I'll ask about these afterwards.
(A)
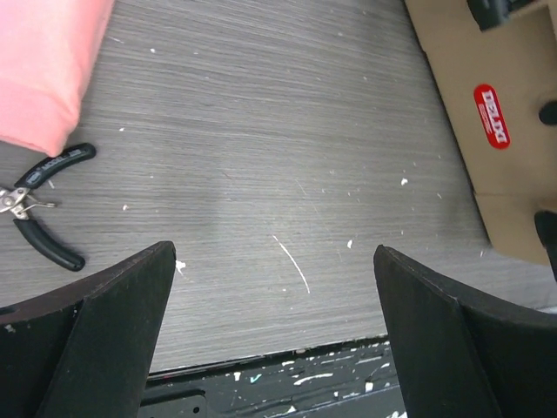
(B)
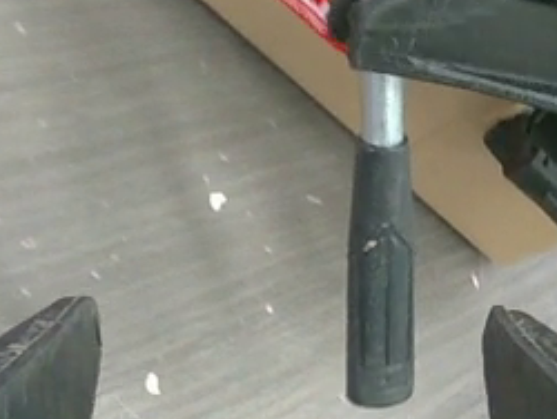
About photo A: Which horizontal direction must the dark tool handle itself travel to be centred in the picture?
right
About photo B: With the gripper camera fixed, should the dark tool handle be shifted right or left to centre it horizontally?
left
